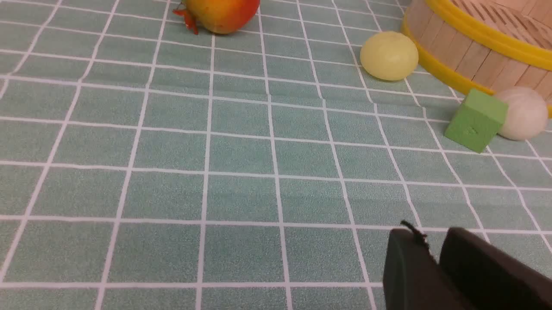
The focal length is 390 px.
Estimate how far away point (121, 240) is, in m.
0.212
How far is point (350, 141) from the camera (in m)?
0.309
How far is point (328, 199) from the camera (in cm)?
26.2
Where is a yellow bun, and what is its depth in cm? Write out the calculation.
Pixel: (388, 56)
Opposite edges: (359, 56), (418, 56)
Apparent size = 418 - 359 = 59 px
Physical size ≈ 5.6 cm
Distance = focal length * physical size / apparent size = 390 * 5.6 / 59 = 37.0 cm
